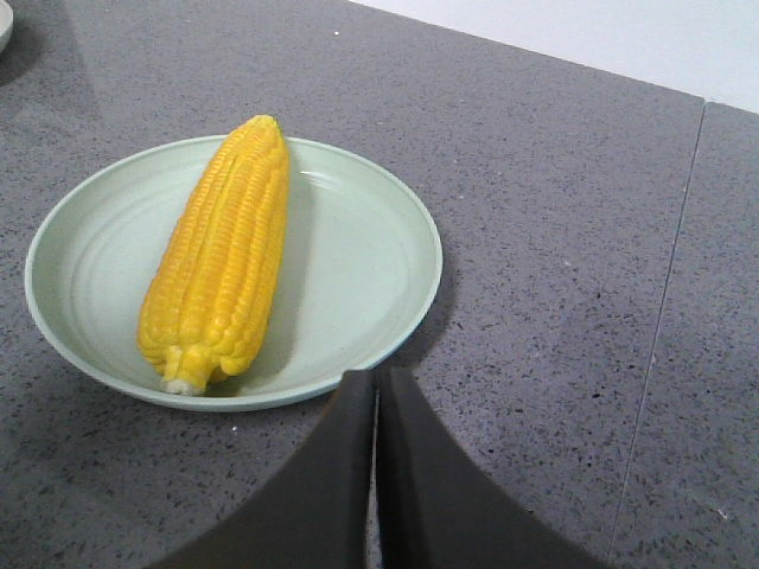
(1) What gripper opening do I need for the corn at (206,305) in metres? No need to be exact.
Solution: Around 0.05 m, I'd say.
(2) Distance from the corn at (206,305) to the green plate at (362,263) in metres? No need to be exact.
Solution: Straight line: 0.09 m.
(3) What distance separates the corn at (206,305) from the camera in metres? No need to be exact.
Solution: 0.23 m.
